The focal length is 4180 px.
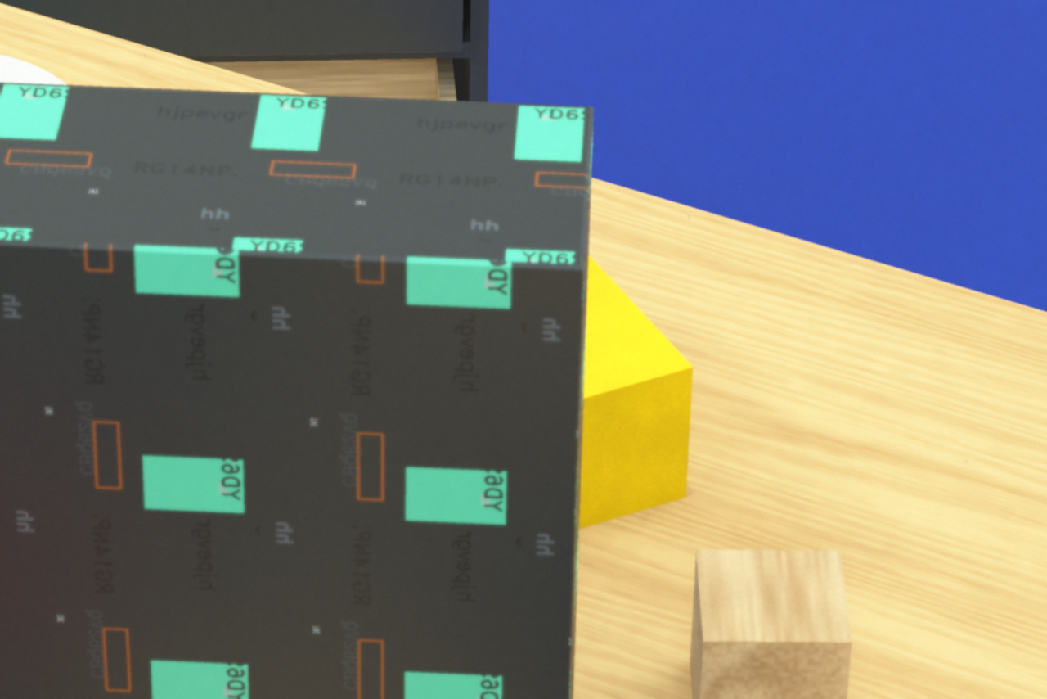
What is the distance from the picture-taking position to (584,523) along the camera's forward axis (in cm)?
102.2

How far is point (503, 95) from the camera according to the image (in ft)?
8.945

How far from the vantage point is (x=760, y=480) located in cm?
104.0

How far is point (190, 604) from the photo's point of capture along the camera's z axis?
829 millimetres

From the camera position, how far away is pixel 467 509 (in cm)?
81.2

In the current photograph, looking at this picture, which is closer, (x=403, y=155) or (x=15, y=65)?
(x=403, y=155)

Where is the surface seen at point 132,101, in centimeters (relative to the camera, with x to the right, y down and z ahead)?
(-7.7, -4.9, 82.3)

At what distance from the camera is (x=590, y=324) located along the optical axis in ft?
3.363

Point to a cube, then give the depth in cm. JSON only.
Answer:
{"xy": [770, 625], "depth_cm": 94.0}

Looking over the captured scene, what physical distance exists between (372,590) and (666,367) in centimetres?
20.2

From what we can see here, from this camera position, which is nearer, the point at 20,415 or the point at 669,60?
the point at 20,415

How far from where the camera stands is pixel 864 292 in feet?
3.640

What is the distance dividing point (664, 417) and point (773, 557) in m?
0.068

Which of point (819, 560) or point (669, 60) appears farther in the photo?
point (669, 60)

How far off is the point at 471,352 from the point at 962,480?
11.04 inches

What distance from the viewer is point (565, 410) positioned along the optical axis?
79.7 cm

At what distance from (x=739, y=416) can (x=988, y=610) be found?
0.314ft

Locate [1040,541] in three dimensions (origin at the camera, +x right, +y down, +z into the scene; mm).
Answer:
(126, 47, 1022)
